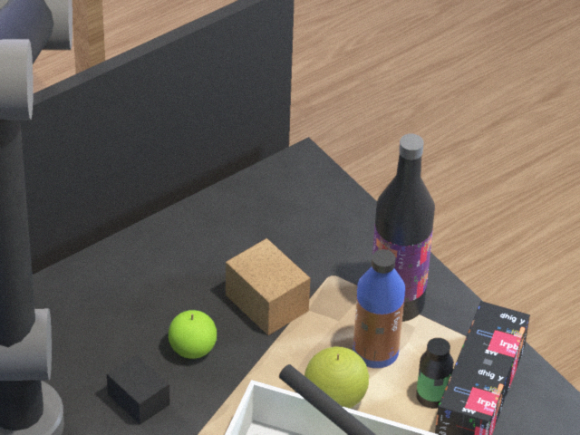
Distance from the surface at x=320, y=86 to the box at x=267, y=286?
1.62m.
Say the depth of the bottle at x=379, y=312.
2.68m.
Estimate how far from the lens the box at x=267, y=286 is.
2.76m.
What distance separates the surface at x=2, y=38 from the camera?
2.35m.
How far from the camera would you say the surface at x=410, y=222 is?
2.68m.
